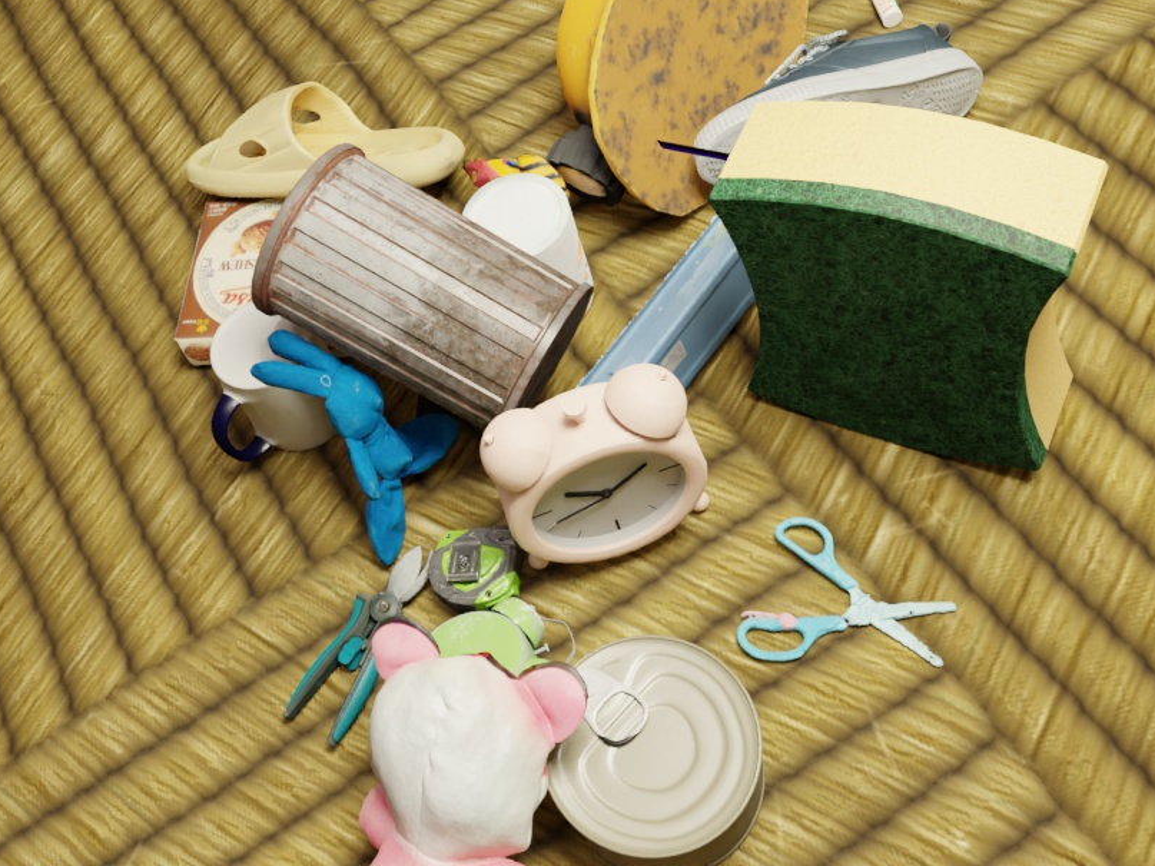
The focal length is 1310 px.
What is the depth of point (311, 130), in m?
1.054
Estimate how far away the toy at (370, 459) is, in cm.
91.6
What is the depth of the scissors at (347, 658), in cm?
90.1
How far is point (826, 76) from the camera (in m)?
0.954
